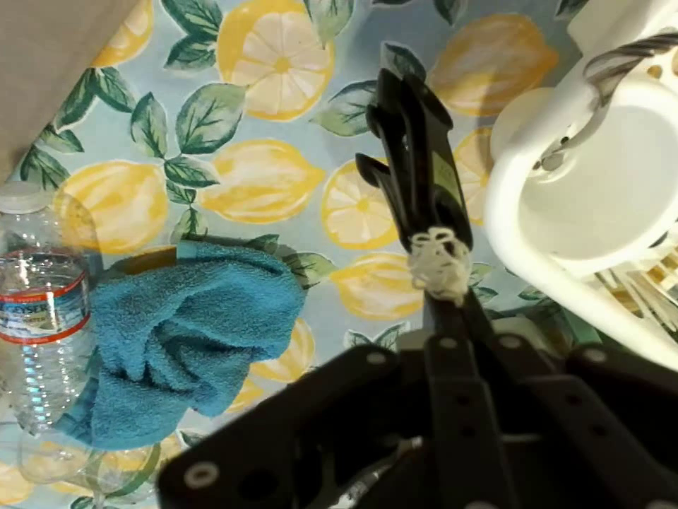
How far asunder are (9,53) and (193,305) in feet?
3.04

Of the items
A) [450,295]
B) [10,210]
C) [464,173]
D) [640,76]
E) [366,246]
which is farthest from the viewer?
[366,246]

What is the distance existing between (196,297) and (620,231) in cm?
29.4

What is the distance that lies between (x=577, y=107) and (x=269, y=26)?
0.19 meters

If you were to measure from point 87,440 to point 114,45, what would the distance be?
287 millimetres

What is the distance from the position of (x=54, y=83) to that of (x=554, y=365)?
1181mm

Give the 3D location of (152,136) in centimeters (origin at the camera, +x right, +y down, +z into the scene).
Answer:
(-12.6, -8.0, 35.7)

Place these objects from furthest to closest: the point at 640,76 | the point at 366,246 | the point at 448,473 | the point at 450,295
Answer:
the point at 366,246
the point at 640,76
the point at 450,295
the point at 448,473

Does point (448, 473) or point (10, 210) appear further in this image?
point (10, 210)

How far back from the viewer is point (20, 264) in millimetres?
352

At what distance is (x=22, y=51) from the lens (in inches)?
40.23

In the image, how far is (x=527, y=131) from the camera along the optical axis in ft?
0.86

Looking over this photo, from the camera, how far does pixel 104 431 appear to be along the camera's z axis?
0.39 meters

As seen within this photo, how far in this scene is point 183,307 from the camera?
1.261 feet

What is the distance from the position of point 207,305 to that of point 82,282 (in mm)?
87

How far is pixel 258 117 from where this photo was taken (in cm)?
35.6

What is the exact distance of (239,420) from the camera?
0.328ft

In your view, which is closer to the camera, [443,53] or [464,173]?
[443,53]

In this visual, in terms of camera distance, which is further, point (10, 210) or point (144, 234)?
point (144, 234)

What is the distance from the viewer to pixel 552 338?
449 mm

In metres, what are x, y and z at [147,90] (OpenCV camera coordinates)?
(-0.123, -0.106, 0.341)

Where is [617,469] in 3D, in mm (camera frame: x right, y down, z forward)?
(42, 32, 76)

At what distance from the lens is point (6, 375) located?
1.278 feet
